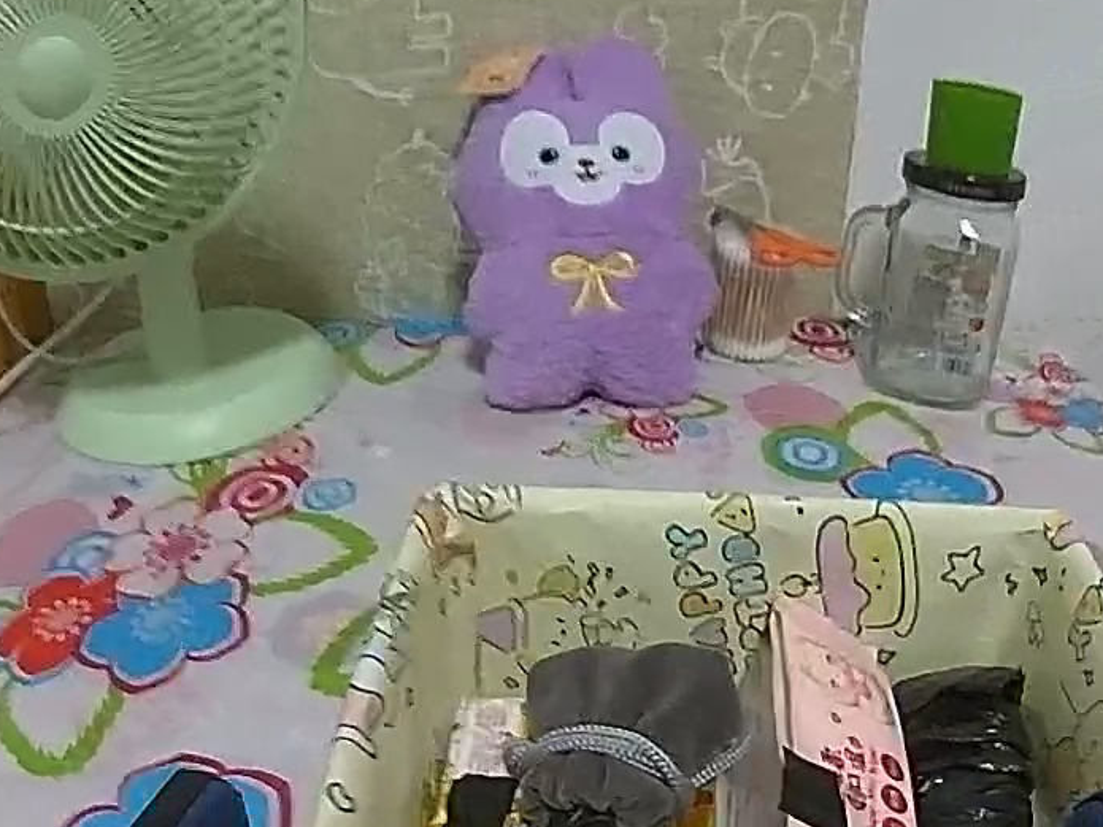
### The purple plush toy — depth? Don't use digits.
Twenty inches

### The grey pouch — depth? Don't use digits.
Nine inches

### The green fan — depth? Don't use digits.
Thirteen inches

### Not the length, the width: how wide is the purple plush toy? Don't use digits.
Five inches

